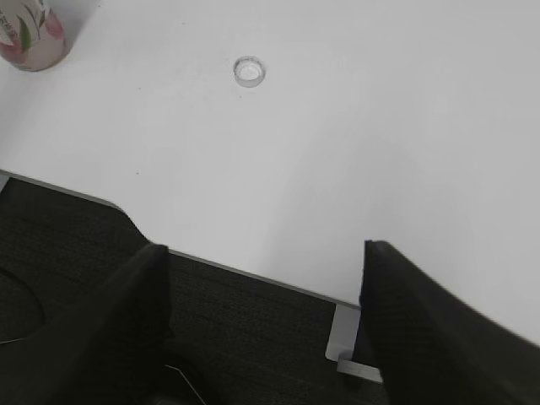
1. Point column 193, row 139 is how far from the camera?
About 38.2 cm from the camera.
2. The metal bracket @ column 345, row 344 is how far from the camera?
About 93.3 cm from the camera.
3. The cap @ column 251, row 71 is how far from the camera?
About 41.2 cm from the camera.
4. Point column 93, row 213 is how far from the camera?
About 111.8 cm from the camera.
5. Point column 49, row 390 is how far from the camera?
About 5.8 cm from the camera.
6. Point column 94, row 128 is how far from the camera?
About 38.5 cm from the camera.
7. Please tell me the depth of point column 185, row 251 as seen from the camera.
34.2 cm from the camera.
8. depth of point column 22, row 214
Maybe 111.8 cm.
